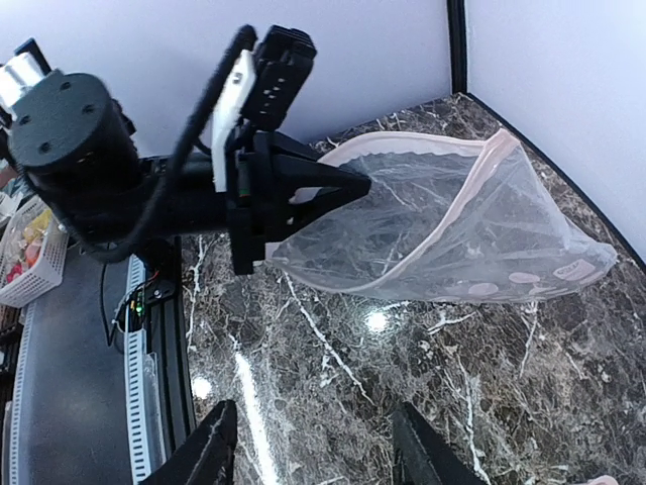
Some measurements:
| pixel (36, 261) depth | 0.601 m |
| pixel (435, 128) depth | 0.662 m |
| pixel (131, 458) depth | 0.399 m |
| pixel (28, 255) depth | 0.628 m |
